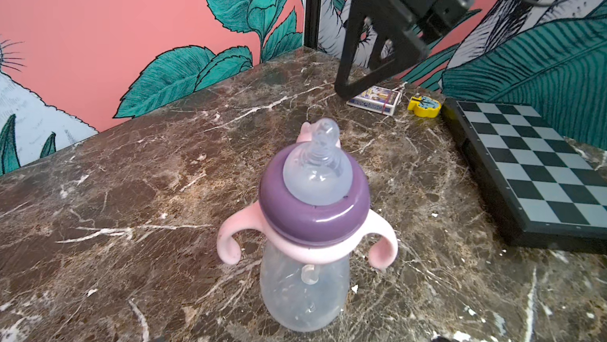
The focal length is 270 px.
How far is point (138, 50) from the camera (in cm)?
46.5
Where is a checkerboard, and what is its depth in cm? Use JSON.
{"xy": [564, 210], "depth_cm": 30.9}
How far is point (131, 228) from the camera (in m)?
0.313
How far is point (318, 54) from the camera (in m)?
0.675
